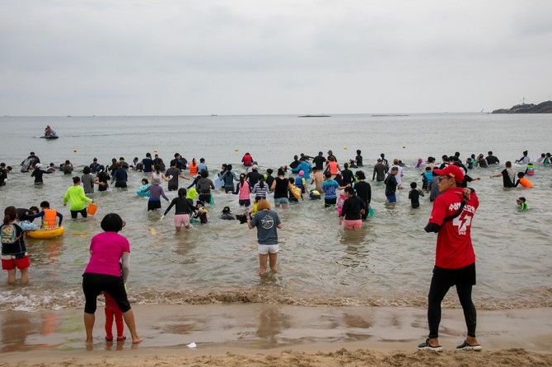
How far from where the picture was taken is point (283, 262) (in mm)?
10391

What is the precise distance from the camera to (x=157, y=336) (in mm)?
6367

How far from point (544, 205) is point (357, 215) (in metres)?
8.67

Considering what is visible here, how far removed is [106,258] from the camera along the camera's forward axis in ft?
18.7

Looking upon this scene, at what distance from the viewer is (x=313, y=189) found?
66.2 ft

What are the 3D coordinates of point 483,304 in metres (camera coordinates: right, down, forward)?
(3.45, 2.02, 7.80)

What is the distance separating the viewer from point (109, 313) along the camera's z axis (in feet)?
19.8

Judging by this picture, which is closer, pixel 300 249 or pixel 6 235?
pixel 6 235

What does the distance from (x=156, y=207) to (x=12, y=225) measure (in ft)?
24.7

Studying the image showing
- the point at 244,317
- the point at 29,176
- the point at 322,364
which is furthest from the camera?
the point at 29,176

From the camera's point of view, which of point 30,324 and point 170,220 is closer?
point 30,324

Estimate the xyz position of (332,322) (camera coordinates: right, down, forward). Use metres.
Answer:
(0.83, 2.06, 6.88)

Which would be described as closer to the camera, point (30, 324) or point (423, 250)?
point (30, 324)

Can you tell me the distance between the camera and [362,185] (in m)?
13.9

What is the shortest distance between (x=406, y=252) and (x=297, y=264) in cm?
283

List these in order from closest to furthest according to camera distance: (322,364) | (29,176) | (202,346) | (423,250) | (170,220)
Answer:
(322,364)
(202,346)
(423,250)
(170,220)
(29,176)

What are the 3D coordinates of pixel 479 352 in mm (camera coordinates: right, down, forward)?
(2338, 1951, 5391)

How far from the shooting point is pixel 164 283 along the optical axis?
909cm

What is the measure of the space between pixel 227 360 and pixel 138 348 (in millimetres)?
1368

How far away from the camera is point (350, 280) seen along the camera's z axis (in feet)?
30.1

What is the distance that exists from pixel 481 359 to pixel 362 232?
802 cm

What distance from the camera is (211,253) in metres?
11.3

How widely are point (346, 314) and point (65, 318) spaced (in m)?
4.39
